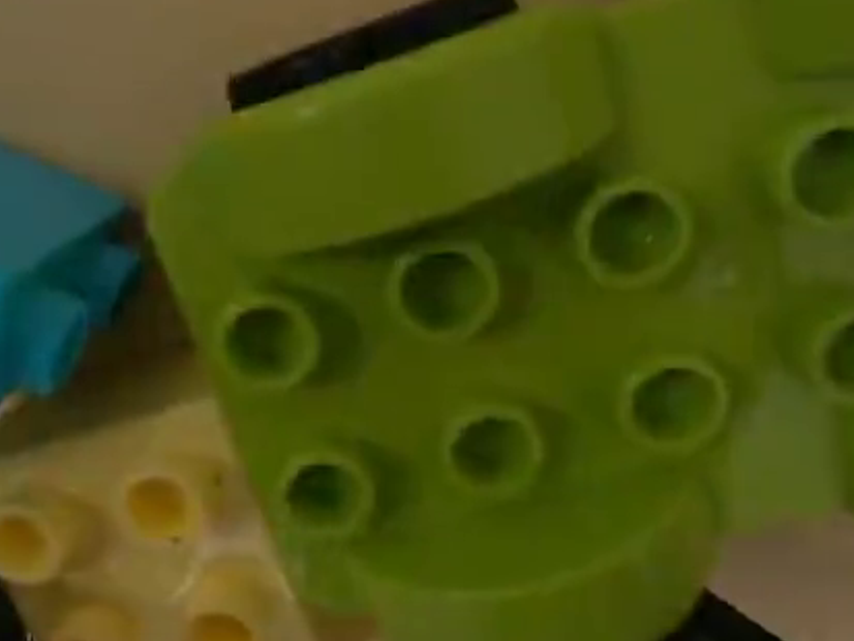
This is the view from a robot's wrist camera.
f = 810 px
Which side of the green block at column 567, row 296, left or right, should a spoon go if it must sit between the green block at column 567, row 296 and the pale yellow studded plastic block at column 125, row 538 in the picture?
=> left
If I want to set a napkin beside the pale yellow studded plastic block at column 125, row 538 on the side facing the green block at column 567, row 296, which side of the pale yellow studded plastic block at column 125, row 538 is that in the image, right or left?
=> right
